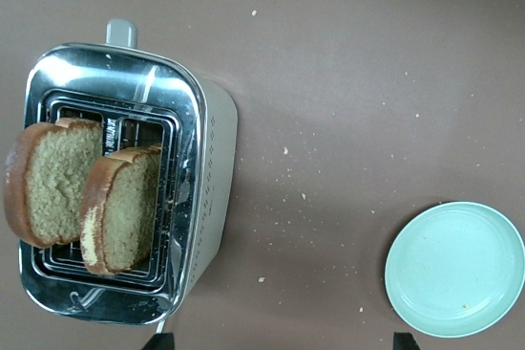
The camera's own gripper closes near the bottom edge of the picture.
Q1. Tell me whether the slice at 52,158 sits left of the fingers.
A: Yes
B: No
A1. A

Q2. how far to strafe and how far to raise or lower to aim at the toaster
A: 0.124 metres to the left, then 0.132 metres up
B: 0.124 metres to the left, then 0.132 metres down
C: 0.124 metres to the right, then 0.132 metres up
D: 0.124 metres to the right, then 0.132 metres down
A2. A

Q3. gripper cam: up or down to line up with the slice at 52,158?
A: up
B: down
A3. A

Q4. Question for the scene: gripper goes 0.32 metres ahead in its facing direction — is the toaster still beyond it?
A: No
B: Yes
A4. A

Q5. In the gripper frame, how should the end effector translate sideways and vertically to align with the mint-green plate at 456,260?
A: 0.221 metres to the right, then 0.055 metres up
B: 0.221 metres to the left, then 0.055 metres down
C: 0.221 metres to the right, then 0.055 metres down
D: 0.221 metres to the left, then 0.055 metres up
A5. C

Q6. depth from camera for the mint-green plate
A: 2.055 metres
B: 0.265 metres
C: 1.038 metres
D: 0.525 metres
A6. D

